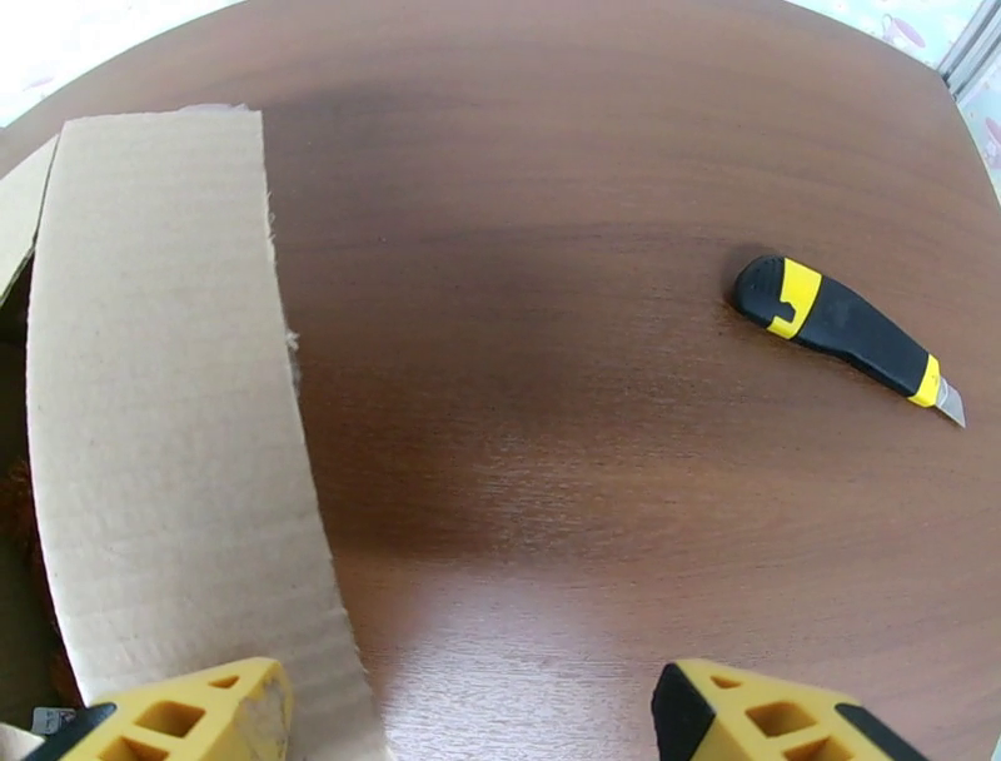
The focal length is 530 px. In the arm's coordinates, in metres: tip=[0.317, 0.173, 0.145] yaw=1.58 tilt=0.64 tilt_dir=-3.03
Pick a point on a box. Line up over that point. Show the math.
Box: pixel (189, 561)
Going straight down, the gripper lands at: (511, 581)
Gap right in the picture ≈ -0.061 m
Gap up in the picture ≈ 0.021 m
Picture right, in the arm's axes = (cos(yaw), sin(yaw)) = (cos(1.58), sin(1.58)) = (-0.009, 1.000)
Picture up, in the arm's axes = (-sin(yaw), cos(yaw)) = (-1.000, -0.009)
Move = gap right · picture right + gap up · picture up = -0.061 · (-0.009, 1.000) + 0.021 · (-1.000, -0.009) = (-0.020, -0.061) m
Goal = tip + move = (0.317, 0.173) + (-0.020, -0.061) = (0.297, 0.112) m
Distance to move = √((-0.020)² + (-0.061)²) = 0.064 m
Already lined up (within 0.02 m)? 0.064 ≥ 0.02, so no
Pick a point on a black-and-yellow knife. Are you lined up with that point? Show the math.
Black-and-yellow knife: pixel (787, 297)
Going straight down, the gripper lands at: (511, 581)
Gap right in the picture ≈ 0.131 m
Gap up in the picture ≈ 0.121 m
Picture right, in the arm's axes = (cos(yaw), sin(yaw)) = (cos(1.58), sin(1.58)) = (-0.009, 1.000)
Picture up, in the arm's axes = (-sin(yaw), cos(yaw)) = (-1.000, -0.009)
Move = gap right · picture right + gap up · picture up = 0.131 · (-0.009, 1.000) + 0.121 · (-1.000, -0.009) = (-0.122, 0.130) m
Goal = tip + move = (0.317, 0.173) + (-0.122, 0.130) = (0.195, 0.303) m
Distance to move = √((-0.122)² + 0.130²) = 0.178 m
Lined up (within 0.02 m)? 0.178 ≥ 0.02, so no
